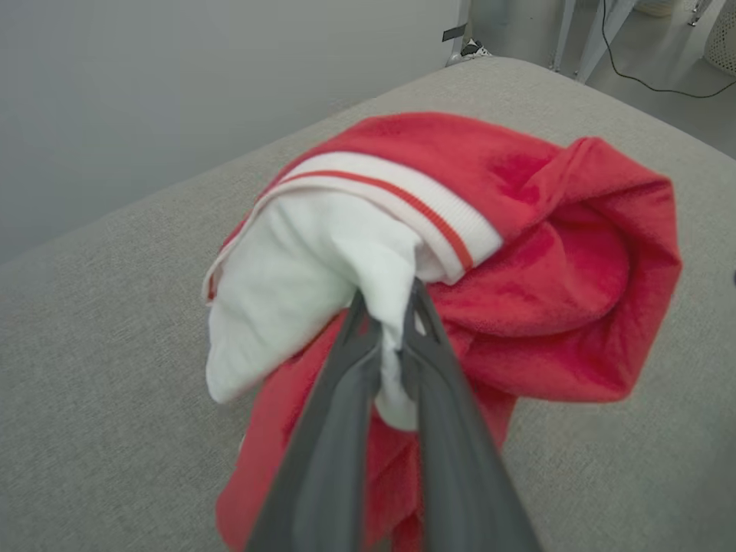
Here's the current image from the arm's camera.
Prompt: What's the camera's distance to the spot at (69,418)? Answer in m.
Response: The spot at (69,418) sits about 0.197 m away.

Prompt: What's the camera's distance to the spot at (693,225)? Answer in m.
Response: The spot at (693,225) sits about 0.308 m away.

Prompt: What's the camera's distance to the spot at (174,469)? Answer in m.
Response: The spot at (174,469) sits about 0.184 m away.

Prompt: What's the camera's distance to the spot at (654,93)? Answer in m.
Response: The spot at (654,93) sits about 1.397 m away.

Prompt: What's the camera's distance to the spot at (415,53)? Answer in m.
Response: The spot at (415,53) sits about 0.661 m away.

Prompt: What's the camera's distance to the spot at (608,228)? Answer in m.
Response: The spot at (608,228) sits about 0.122 m away.

